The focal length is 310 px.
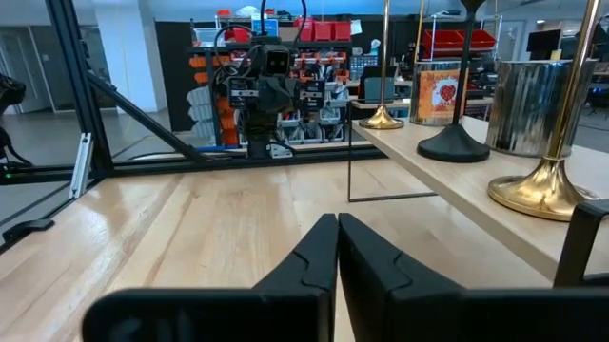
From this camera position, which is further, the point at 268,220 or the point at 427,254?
the point at 268,220

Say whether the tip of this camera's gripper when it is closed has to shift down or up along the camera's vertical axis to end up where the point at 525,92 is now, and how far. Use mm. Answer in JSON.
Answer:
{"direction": "up", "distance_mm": 95}

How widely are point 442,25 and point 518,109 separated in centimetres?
562.3

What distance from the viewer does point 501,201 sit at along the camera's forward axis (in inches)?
7.99

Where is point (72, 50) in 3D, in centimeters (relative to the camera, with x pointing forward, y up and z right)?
(63.3, 25.6, -49.2)

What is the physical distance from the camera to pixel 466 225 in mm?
461

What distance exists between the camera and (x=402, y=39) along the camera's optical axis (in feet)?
16.66

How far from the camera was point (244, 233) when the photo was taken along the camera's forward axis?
46.6 cm

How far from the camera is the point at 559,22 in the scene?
4.63 m

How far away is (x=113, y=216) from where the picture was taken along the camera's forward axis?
1.752 feet

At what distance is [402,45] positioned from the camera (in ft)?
16.71

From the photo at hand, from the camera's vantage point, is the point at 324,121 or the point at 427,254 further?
the point at 324,121

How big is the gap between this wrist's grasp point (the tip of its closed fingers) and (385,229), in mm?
373

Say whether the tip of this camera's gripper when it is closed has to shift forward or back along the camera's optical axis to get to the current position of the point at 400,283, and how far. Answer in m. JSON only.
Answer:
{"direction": "back", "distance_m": 0.050}

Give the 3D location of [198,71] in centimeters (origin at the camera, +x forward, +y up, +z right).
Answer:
(315.5, 105.4, -113.8)

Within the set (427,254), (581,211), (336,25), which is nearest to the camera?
(581,211)

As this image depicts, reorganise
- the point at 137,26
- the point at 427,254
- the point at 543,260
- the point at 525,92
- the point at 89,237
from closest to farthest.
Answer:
the point at 543,260 → the point at 525,92 → the point at 427,254 → the point at 89,237 → the point at 137,26

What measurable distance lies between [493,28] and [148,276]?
20.543 feet

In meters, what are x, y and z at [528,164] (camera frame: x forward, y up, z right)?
(0.277, 0.008, 0.200)

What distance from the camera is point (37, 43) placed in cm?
407.5

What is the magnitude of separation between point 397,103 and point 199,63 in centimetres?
194.1

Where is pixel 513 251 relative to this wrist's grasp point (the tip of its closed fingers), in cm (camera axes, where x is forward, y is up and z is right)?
(6.4, -2.6, 10.6)

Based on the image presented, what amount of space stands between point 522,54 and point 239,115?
5704 millimetres

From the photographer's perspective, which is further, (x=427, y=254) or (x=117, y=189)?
(x=117, y=189)

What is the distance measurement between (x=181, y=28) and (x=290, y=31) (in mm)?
2676

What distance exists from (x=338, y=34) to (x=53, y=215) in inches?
91.44

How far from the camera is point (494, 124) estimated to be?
322 millimetres
